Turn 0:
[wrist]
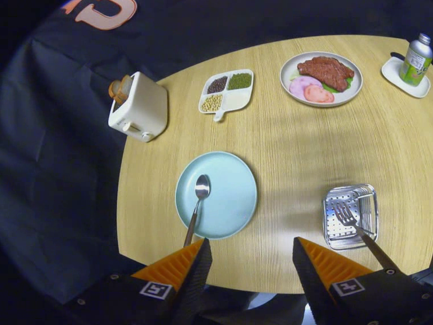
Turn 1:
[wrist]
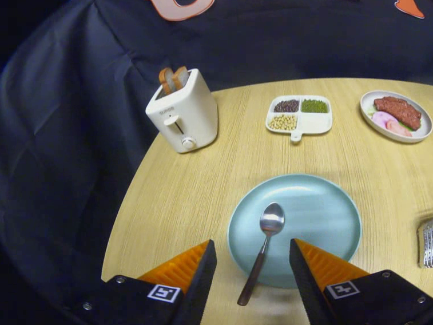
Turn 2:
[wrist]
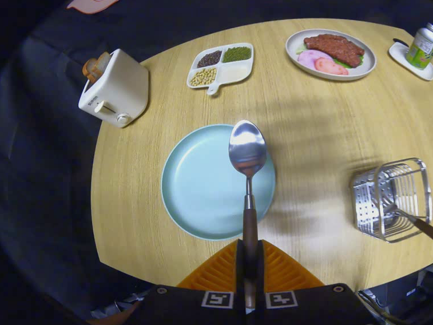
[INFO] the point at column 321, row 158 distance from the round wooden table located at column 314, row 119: 8 cm
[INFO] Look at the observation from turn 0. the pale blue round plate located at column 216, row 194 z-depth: 41 cm
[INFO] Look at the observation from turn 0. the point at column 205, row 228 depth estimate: 39 cm
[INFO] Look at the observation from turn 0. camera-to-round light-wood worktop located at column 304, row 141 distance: 34 cm
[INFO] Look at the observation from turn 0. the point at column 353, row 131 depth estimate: 29 cm
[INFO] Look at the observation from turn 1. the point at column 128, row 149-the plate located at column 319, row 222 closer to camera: the plate located at column 319, row 222
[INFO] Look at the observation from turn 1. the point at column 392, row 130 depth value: 26 cm
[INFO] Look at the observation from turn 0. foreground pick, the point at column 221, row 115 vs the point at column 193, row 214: the point at column 193, row 214
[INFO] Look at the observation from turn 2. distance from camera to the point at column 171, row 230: 34 cm
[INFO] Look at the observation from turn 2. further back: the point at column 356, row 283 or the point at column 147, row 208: the point at column 147, row 208
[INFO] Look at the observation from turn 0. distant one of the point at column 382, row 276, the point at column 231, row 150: the point at column 231, row 150
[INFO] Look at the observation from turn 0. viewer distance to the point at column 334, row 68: 31 cm
